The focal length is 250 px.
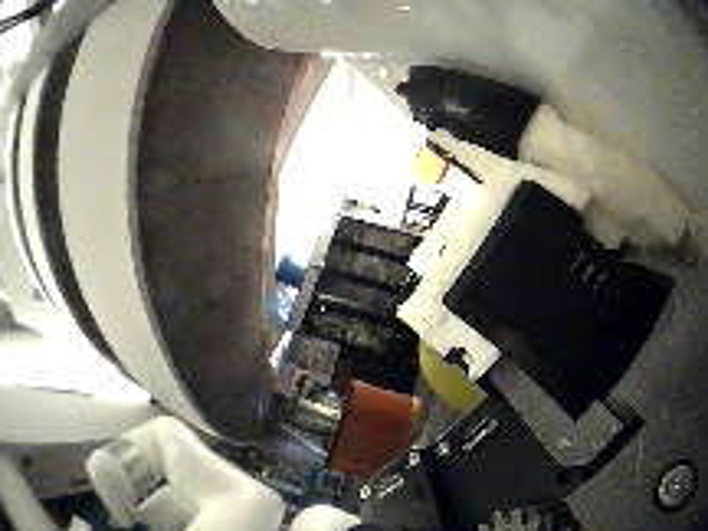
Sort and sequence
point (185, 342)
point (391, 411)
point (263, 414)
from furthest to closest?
point (263, 414), point (391, 411), point (185, 342)

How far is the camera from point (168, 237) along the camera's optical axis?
1.480m

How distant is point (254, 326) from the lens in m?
2.990

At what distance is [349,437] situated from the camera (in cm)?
230.9

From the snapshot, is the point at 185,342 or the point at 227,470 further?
the point at 185,342

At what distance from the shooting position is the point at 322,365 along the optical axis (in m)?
3.696

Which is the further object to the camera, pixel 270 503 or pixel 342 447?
pixel 342 447

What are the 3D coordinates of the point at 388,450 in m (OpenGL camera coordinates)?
(0.380, -2.037, -2.310)

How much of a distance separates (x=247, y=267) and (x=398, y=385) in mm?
2503

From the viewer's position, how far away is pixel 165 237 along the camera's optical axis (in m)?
1.452

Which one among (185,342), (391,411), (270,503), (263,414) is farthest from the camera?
(263,414)

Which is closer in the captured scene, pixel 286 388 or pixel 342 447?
pixel 342 447

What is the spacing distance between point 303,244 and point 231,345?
1947 mm

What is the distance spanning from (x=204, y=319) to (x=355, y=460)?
7.358 ft

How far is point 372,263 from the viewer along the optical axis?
149.91 inches

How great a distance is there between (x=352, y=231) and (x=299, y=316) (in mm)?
1519

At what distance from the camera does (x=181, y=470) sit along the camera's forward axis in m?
0.217

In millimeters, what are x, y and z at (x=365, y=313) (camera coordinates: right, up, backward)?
(168, -692, -3593)

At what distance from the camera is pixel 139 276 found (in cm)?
130.7

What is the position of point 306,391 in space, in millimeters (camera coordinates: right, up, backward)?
(-1000, -2623, -4778)

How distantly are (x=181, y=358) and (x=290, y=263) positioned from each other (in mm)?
2152

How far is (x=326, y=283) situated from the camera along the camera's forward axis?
3766 millimetres

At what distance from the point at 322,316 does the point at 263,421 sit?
255.1cm
